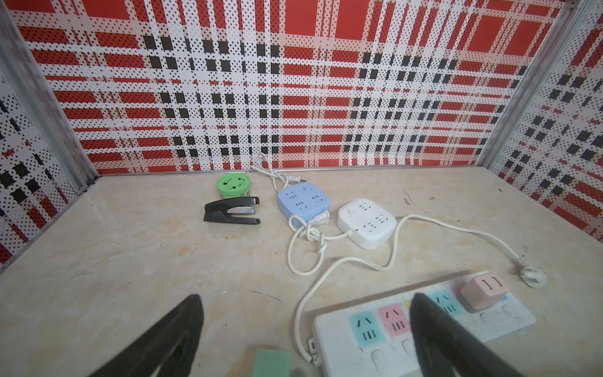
Question: Moving the pink plug away from the photo's centre by pulling: which side is the puller on, right or left?
Answer: right

Question: Which would a vertical shutter slit moving right-to-left across the frame expose first, the pink plug or the white power strip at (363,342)?
Answer: the pink plug

